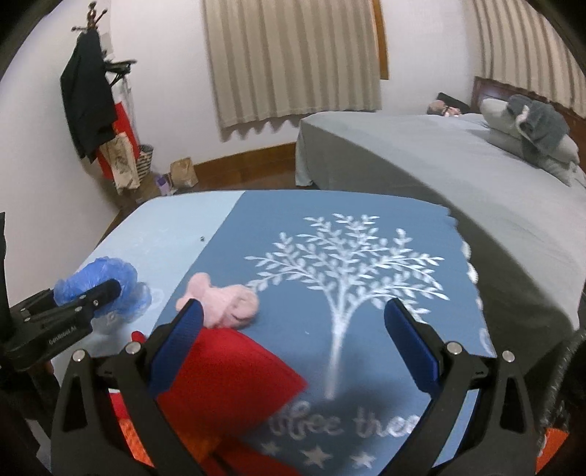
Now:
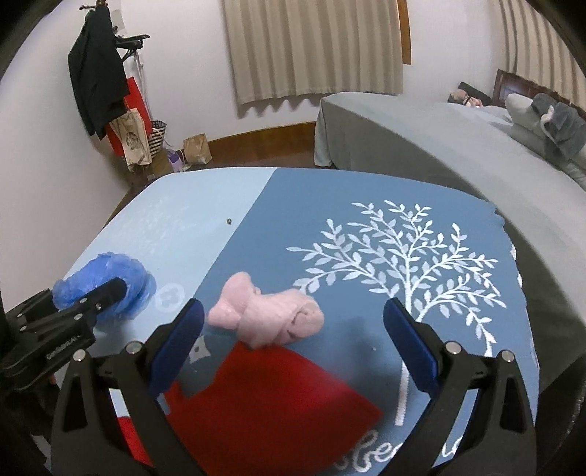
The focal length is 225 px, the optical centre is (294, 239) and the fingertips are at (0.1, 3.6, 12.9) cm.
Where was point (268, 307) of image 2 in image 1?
[217, 295]
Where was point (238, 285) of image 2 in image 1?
[198, 281]
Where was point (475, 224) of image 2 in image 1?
[423, 227]
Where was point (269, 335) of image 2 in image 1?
[217, 316]
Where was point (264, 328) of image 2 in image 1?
[213, 311]
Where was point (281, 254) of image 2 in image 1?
[240, 262]
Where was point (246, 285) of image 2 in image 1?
[204, 281]
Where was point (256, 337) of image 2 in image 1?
[208, 318]
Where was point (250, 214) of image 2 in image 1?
[219, 232]
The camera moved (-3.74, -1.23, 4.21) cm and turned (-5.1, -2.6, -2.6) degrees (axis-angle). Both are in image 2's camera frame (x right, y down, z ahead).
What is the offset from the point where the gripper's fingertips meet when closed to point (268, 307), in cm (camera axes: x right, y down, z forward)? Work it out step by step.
Same point in image 1: (217, 295)
Lens distortion: too large to triangulate
Depth by eye ~ 11.8 cm
Right of the camera = (x - centre x) * depth / focal length = (268 - 294) * 11.8 / 225 = -1.4 cm
Down from the camera = (y - centre y) * depth / focal length = (307 - 239) * 11.8 / 225 = 3.6 cm
From the fingertips = (right, down, depth) - fingertips = (-1.4, 3.6, 11.8) - (0.1, 3.6, 12.9) = (-1.5, 0.0, -1.1) cm
Would the fingertips close on that exact spot? yes
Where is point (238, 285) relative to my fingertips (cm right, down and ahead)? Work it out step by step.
Same point in image 1: (198, 281)
Lens distortion: too large to triangulate
Depth by eye ~ 13.1 cm
Right of the camera ~ -3.4 cm
Down from the camera ~ 2.8 cm
From the fingertips = (right, down, depth) - fingertips = (-3.4, 2.8, 13.1) - (0.1, 3.6, 12.9) = (-3.5, -0.8, 0.2) cm
Would the fingertips close on that exact spot? maybe
